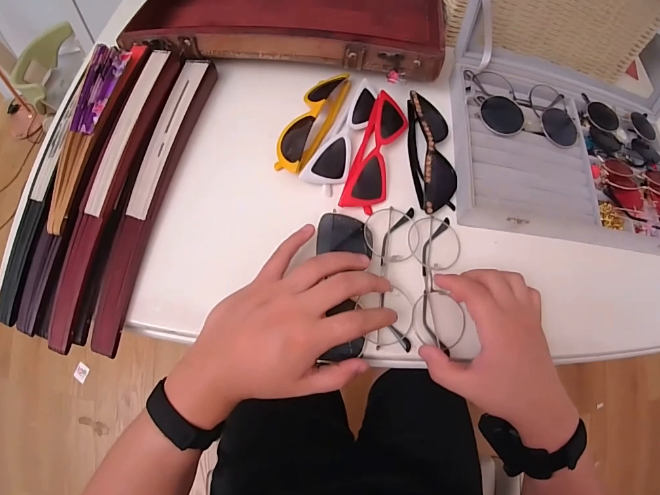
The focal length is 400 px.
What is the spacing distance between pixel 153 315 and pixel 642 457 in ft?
4.92

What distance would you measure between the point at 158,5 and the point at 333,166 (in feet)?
1.29

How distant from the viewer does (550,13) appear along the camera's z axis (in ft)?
1.26

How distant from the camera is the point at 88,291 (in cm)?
32.9

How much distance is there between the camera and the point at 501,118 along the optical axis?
409 millimetres

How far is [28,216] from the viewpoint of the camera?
0.34 meters

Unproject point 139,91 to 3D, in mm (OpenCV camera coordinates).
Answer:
(-203, -165, 368)

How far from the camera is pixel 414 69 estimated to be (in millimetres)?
392

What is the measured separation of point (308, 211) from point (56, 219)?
0.25 meters

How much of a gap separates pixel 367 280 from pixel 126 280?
0.730 feet

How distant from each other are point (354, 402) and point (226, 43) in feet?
1.72

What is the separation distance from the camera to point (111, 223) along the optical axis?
1.147 ft

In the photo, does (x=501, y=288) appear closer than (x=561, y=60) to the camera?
Yes

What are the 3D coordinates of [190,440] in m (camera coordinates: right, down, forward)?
(-0.109, 0.144, 0.270)

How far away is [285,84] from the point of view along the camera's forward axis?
432 millimetres

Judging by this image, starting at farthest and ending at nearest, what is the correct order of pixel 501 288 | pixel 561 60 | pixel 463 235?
pixel 561 60, pixel 463 235, pixel 501 288

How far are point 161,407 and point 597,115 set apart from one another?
57.6cm

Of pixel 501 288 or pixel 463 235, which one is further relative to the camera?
pixel 463 235

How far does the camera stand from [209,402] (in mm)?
286

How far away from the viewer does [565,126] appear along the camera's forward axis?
399 mm

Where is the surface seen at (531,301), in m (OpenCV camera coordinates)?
(0.176, 0.046, 0.319)

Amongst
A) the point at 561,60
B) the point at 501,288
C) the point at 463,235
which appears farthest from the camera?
the point at 561,60
